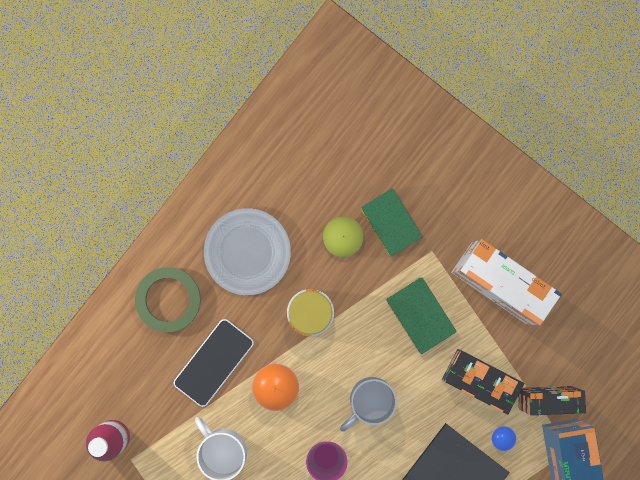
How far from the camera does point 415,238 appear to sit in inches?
126.68

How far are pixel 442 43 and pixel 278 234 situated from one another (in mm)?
852

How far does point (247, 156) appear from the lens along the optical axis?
10.689 ft

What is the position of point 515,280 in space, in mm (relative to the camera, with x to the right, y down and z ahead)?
(318, 66, 3045)

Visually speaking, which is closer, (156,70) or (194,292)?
(194,292)

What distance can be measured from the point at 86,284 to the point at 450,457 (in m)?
1.024

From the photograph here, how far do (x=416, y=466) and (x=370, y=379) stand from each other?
184 mm

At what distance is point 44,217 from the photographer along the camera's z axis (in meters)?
3.900

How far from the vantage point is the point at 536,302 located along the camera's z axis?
3.044m

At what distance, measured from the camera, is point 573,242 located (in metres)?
3.256

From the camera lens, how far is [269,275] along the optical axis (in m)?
3.240

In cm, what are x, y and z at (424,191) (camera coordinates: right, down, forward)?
(18.2, -8.4, 325.8)

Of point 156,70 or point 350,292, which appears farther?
point 156,70

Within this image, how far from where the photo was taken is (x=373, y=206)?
321.9cm

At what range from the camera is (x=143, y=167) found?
390.5 cm

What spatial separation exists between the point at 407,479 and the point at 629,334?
461mm
